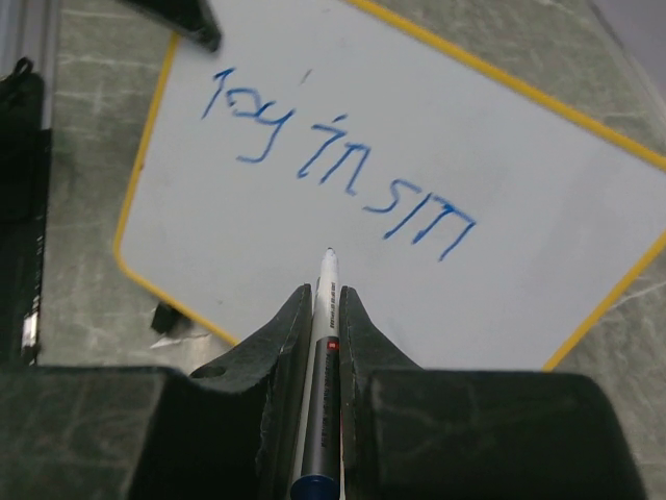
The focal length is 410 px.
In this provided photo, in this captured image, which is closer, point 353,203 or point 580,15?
point 353,203

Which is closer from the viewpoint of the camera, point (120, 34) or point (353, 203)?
point (353, 203)

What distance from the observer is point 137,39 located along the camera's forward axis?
20.98 inches

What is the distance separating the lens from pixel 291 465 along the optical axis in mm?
92

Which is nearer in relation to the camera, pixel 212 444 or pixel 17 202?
pixel 212 444

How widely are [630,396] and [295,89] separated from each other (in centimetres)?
39.3

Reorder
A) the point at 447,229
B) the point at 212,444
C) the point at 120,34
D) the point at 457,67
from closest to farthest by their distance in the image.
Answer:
the point at 212,444 → the point at 457,67 → the point at 447,229 → the point at 120,34

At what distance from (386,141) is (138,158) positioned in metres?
0.201

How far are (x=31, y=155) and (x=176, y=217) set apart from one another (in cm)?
25.3

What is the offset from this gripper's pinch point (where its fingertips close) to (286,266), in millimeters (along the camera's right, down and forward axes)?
(-37, -5, 167)

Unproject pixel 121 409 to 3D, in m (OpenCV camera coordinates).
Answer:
(-0.018, 0.013, 0.033)

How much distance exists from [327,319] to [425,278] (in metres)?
0.168

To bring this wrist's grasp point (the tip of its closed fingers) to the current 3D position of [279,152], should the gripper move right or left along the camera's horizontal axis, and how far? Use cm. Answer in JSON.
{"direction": "left", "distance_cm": 3.9}

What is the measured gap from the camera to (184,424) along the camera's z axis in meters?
0.040

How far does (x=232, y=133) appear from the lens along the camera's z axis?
11.70 inches

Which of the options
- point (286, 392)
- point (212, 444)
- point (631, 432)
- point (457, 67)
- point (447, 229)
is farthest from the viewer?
point (631, 432)

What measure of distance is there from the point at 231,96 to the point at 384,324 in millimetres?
198

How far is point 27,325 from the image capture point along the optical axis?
385 millimetres

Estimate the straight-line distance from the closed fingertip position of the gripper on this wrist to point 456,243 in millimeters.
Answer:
154

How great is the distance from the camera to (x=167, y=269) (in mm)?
353

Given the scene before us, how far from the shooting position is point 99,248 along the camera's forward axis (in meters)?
0.418

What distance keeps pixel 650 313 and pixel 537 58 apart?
0.340 m

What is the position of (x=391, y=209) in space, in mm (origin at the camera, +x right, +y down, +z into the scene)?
(34, -27, 282)

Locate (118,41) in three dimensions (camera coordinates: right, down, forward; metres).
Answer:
(-0.292, -0.271, 0.531)

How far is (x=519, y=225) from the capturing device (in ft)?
0.864

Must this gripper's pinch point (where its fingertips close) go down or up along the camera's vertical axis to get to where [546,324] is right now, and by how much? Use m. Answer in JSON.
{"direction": "down", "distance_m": 0.032}

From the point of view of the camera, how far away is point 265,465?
66 mm
